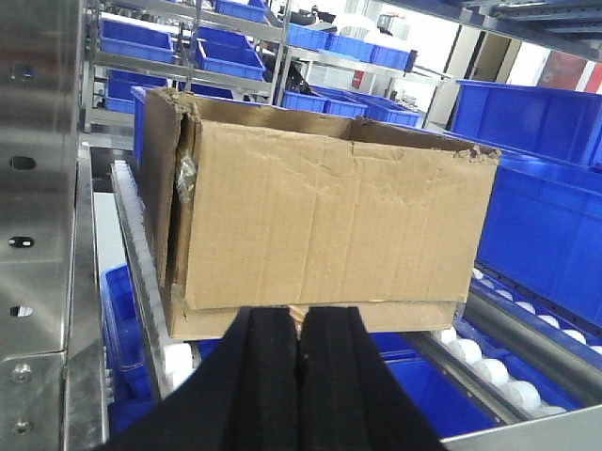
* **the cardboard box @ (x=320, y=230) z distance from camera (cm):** 40.6
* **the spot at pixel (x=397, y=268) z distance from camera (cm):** 45.1
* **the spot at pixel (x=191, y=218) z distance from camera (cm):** 35.9
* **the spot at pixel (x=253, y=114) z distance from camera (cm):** 66.7
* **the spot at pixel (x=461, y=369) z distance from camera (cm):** 48.2
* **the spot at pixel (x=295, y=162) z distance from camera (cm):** 38.3
